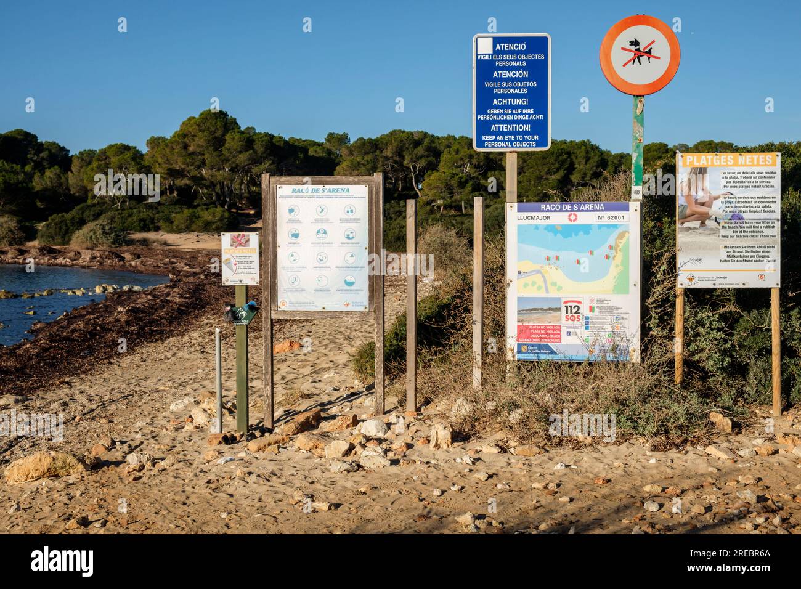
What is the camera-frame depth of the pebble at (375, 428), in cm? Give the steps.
Edge pixels: (357, 428), (388, 428)
Physical size across the line of sight ≈ 26.7 cm
Size in pixels = 388 - 357 = 31 px
Focal length ≈ 750 px
Depth = focal length · physical size / size in pixels = 750 · 26.7 / 31 = 646.0 cm
